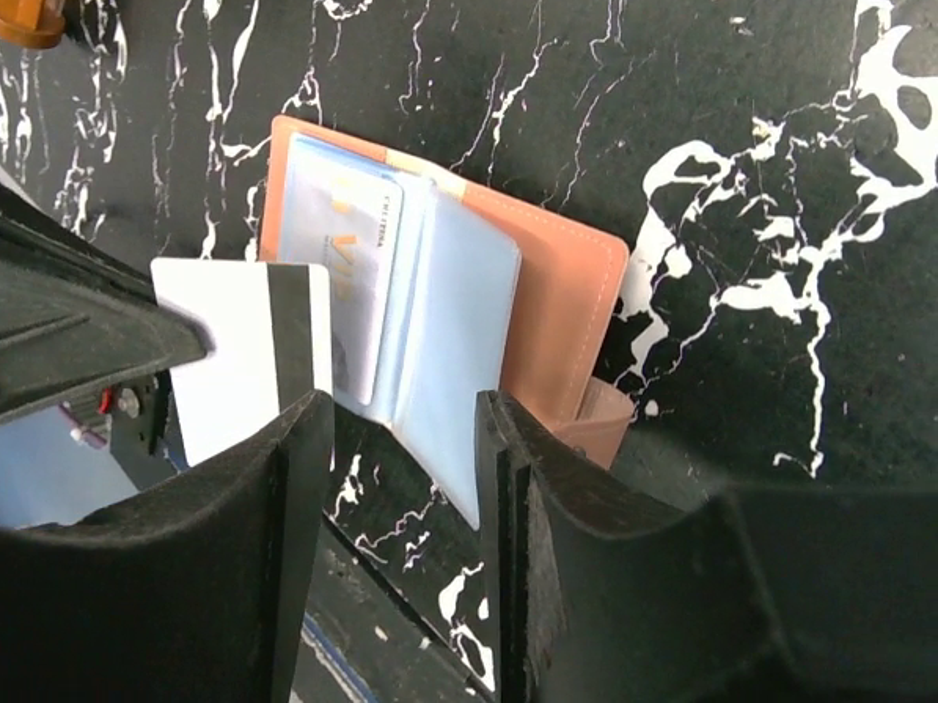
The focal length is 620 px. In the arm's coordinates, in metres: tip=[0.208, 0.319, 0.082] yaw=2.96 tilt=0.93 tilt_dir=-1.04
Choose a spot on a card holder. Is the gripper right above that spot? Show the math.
Card holder: pixel (454, 274)
Where the gripper would land: (494, 366)
Error right in the picture ~ -0.021 m
Error up in the picture ~ 0.024 m
Picture right, in the arm's axes = (cos(yaw), sin(yaw)) = (cos(2.96), sin(2.96)) = (-0.984, 0.181)
Picture up, in the arm's axes = (-sin(yaw), cos(yaw)) = (-0.181, -0.984)
Move = error right * picture right + error up * picture up = -0.021 * (-0.984, 0.181) + 0.024 * (-0.181, -0.984) = (0.016, -0.027) m
New position = tip + move = (0.208, 0.319) + (0.016, -0.027) = (0.224, 0.292) m
Distance to move = sqrt(0.016**2 + (-0.027)**2) = 0.031 m
Lined up (within 0.02 m)? 0.031 >= 0.02, so no
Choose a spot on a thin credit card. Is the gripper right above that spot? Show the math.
Thin credit card: pixel (343, 206)
Where the gripper would land: (494, 366)
Error right in the picture ~ -0.073 m
Error up in the picture ~ 0.044 m
Picture right, in the arm's axes = (cos(yaw), sin(yaw)) = (cos(2.96), sin(2.96)) = (-0.984, 0.181)
Picture up, in the arm's axes = (-sin(yaw), cos(yaw)) = (-0.181, -0.984)
Move = error right * picture right + error up * picture up = -0.073 * (-0.984, 0.181) + 0.044 * (-0.181, -0.984) = (0.064, -0.057) m
New position = tip + move = (0.208, 0.319) + (0.064, -0.057) = (0.272, 0.262) m
Distance to move = sqrt(0.064**2 + (-0.057)**2) = 0.086 m
Lined up (within 0.02 m)? 0.086 >= 0.02, so no
